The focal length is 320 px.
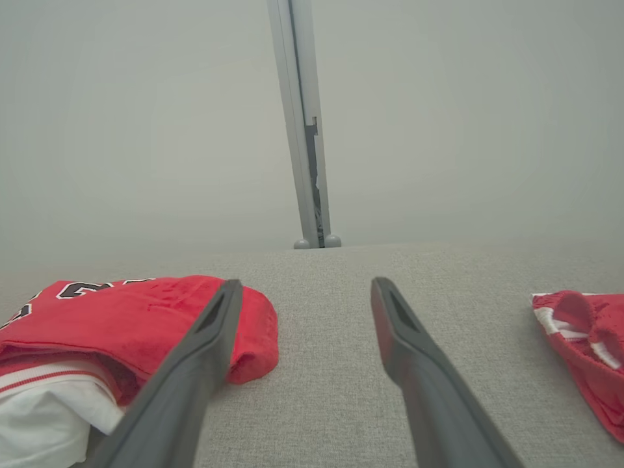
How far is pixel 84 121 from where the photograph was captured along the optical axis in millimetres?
685

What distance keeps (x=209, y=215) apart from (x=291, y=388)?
59.6cm

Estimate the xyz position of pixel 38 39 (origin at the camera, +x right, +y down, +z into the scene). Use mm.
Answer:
(-536, -382, 618)

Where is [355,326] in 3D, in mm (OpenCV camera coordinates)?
(39, 85, 289)

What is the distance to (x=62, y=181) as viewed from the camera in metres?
0.75

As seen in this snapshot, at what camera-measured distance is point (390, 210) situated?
733 mm

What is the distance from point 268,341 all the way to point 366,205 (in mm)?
521

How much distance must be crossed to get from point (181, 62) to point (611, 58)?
772 mm

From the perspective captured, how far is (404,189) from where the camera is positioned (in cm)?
70.7

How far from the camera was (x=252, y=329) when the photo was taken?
0.25 meters

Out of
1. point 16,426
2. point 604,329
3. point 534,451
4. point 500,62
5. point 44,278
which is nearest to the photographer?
point 16,426

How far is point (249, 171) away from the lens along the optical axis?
70.9cm

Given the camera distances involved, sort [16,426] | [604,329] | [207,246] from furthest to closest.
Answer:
[207,246]
[604,329]
[16,426]

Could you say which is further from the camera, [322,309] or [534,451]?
[322,309]

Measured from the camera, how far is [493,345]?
0.839 ft

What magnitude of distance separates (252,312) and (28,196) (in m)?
0.85

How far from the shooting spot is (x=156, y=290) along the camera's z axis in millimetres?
250

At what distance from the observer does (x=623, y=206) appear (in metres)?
0.68

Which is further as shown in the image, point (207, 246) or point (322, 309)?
point (207, 246)

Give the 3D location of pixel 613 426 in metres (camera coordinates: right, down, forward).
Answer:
(0.184, 0.117, 0.183)

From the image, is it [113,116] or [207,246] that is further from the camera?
[207,246]

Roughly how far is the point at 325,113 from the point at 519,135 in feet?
1.24

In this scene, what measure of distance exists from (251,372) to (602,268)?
0.39 meters
